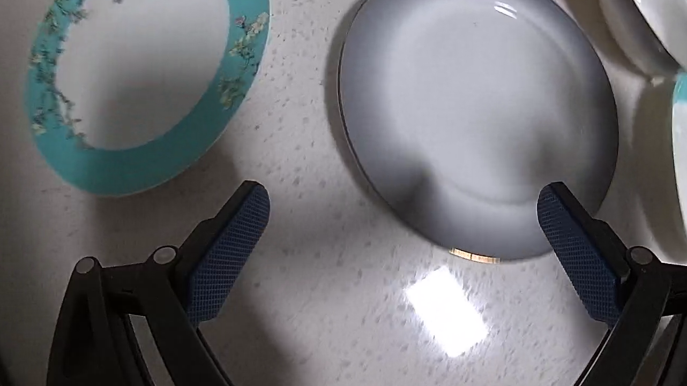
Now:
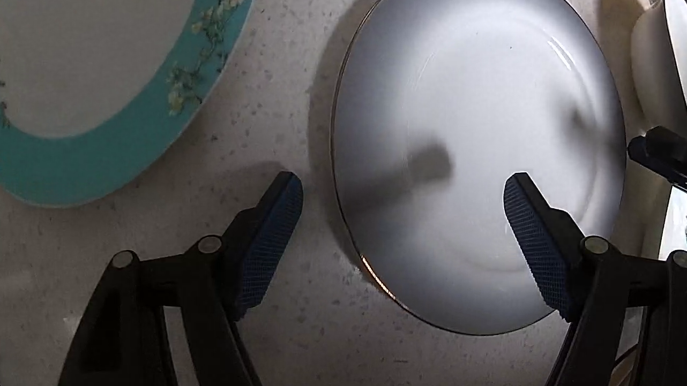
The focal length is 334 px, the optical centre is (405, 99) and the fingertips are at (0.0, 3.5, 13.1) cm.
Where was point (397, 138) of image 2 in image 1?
[394, 107]
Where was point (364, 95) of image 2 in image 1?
[360, 80]
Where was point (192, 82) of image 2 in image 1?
[236, 85]
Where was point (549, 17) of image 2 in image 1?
out of view
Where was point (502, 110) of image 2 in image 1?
[476, 71]
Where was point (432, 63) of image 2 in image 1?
[410, 48]
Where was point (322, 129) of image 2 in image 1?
[335, 108]
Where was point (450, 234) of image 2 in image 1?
[459, 178]
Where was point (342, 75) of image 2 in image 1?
[340, 69]
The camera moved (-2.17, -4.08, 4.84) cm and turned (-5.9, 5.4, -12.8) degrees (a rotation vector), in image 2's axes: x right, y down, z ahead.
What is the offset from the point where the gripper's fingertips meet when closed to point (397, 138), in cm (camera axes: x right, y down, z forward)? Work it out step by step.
In image 1: (394, 107)
Lens distortion: small
Corrected for the turn = (394, 107) rotated by (5.9, -5.4, 12.8) degrees = (365, 67)
Shift in y = 67 − 138 = -71 px
Pixels from centre = 67 − 99 = -32 px
Depth = (focal length × move down − pixels from centre × move ahead) ÷ shift = (334 × (-4.08) − (-32) × 4.84) ÷ (-71) = (-1362.72 − (-154.88)) ÷ (-71) = -1207.84 ÷ (-71) = 17.0 cm
Right of the camera = (x − centre x) × depth ÷ focal length = (397 − 405) × 17.0 ÷ 334 = -0.4 cm
Down from the camera = (y − centre y) × depth ÷ focal length = (138 − 99) × 17.0 ÷ 334 = 2.0 cm
Offset = (right, down, depth) − fingertips = (-0.4, 2.0, 17.0) − (0.0, 3.5, 13.1) = (-0.4, -1.5, 3.9) cm
Would the fingertips close on that exact spot? no
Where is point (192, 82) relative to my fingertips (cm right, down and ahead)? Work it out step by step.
In image 1: (236, 85)
Lens distortion: large, but it mostly cancels out here
Corrected for the turn = (236, 85) rotated by (5.9, -5.4, 12.8) degrees = (203, 5)
Shift in y = 5 − 82 = -77 px
Pixels from centre = 5 − 99 = -94 px
Depth = (focal length × move down − pixels from centre × move ahead) ÷ shift = (334 × (-4.08) − (-94) × 4.84) ÷ (-77) = (-1362.72 − (-454.96)) ÷ (-77) = -907.76 ÷ (-77) = 11.8 cm
Right of the camera ≈ -8.9 cm
Down from the camera ≈ -0.7 cm
Offset = (right, down, depth) − fingertips = (-8.9, -0.7, 11.8) − (0.0, 3.5, 13.1) = (-8.9, -4.2, -1.3) cm
Would the fingertips close on that exact spot? no
